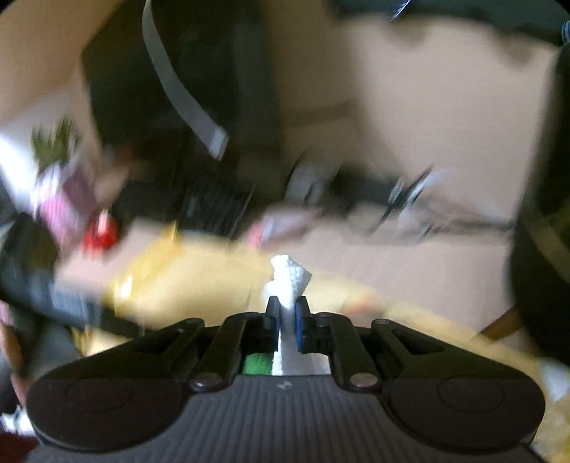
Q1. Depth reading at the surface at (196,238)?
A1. 41.9 centimeters

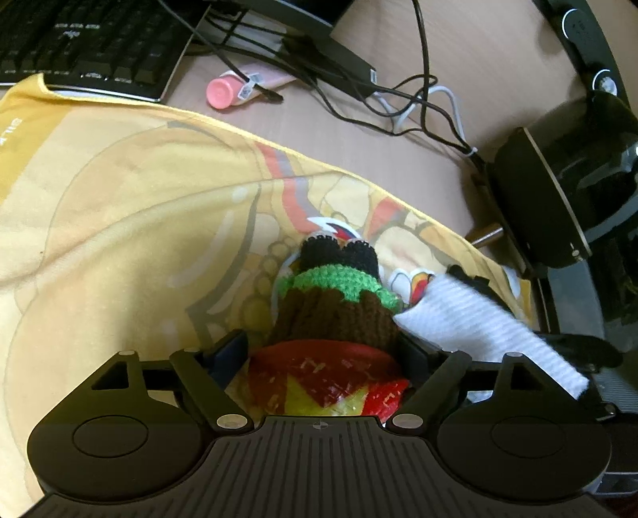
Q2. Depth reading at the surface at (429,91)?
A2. 29.0 centimeters

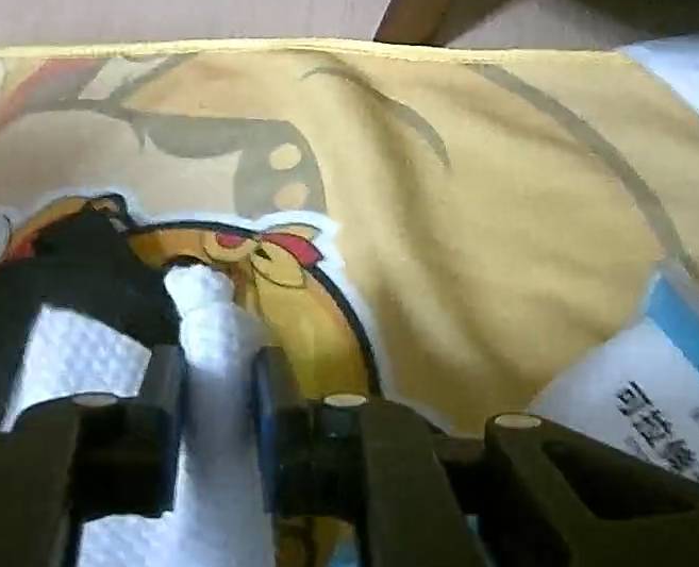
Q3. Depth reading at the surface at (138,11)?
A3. 31.6 centimeters

